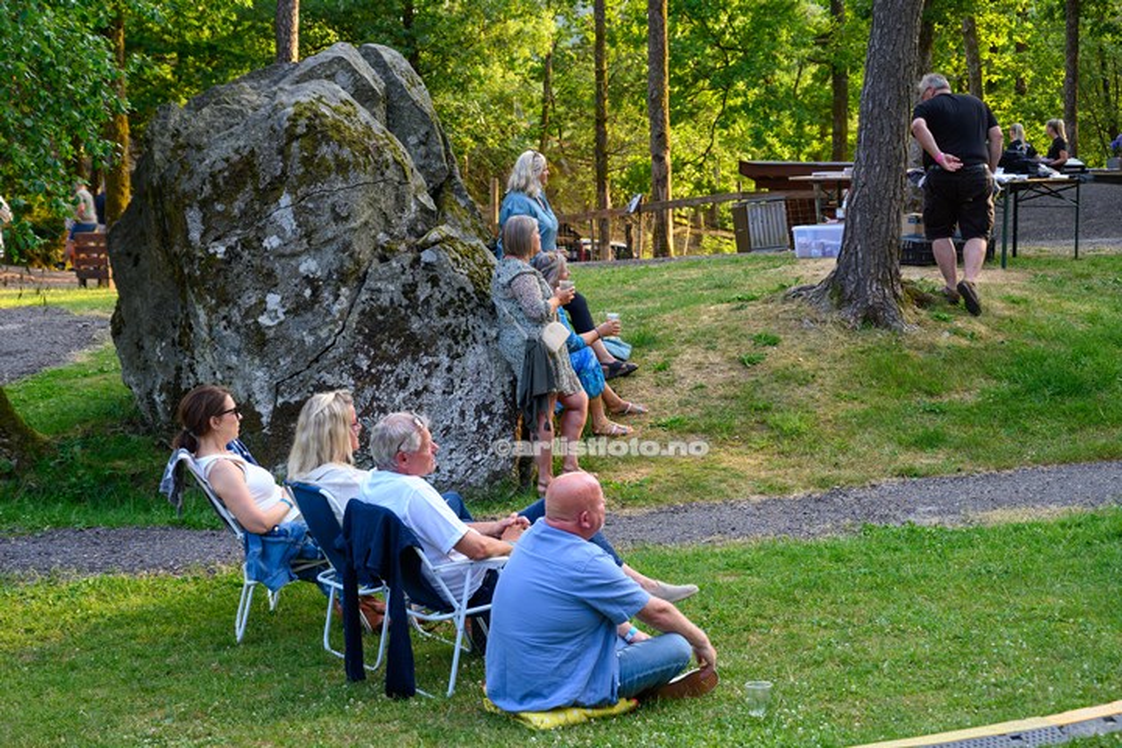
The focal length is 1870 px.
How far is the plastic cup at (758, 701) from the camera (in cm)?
656.3
